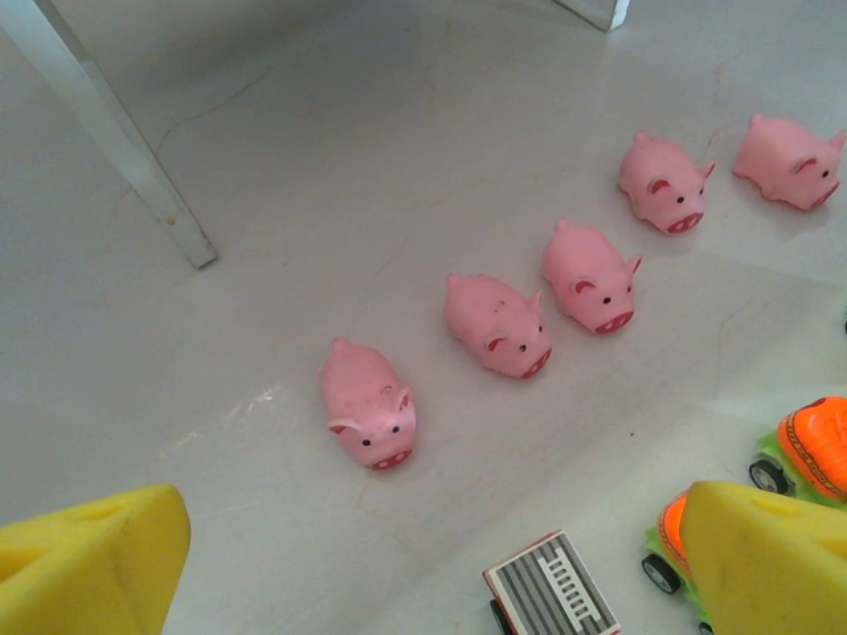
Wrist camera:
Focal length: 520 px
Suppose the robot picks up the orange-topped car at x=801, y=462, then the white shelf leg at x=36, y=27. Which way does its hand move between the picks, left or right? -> Left.
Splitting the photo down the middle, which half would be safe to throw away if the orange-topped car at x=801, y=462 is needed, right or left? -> Left.
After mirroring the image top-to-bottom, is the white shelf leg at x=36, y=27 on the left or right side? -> Left.
